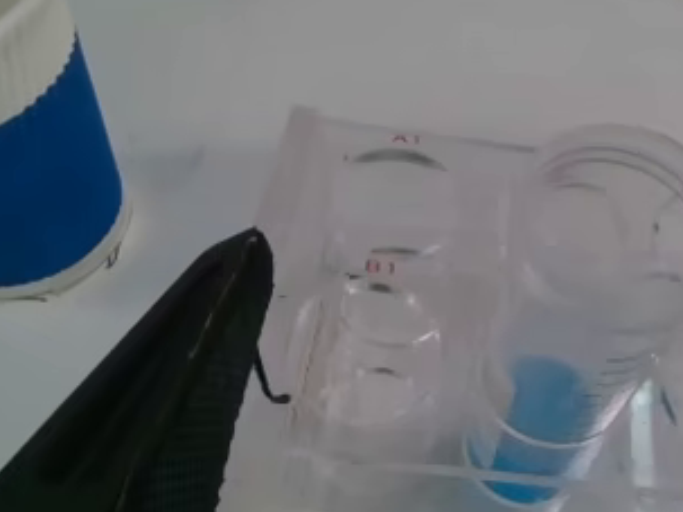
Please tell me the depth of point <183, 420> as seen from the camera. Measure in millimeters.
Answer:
87 mm
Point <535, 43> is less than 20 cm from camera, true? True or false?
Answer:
False
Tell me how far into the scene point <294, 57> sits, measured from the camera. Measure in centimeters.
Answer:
29.2 cm
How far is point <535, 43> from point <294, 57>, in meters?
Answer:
0.096 m
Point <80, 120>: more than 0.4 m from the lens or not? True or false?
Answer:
False
